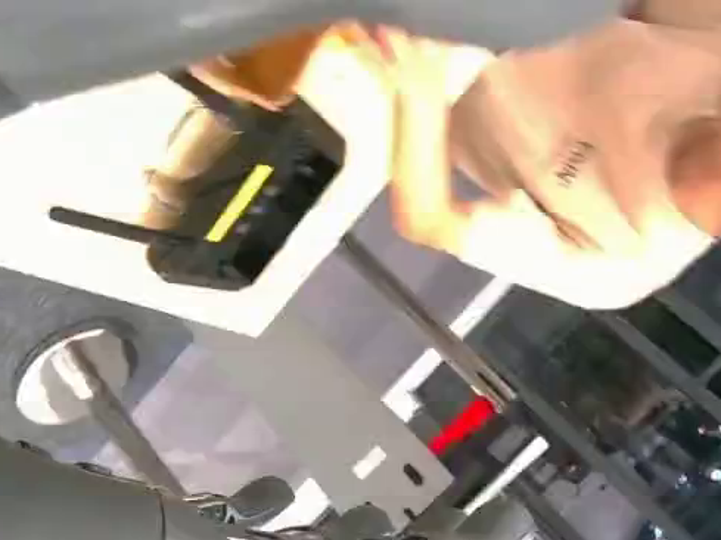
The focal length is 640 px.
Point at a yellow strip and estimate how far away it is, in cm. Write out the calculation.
Pixel: (263, 170)
Opposite edges: (210, 241), (267, 165)
Size in the image = √((267 − 210)² + (241 − 165)²) = 95 px
Real size ≈ 7.6 cm
Depth = focal length × real size ÷ size in the image = 640 × 7.6 ÷ 95 = 51.2 cm
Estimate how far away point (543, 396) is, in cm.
370.1
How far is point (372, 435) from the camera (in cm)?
118.9
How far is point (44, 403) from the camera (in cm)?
178.2
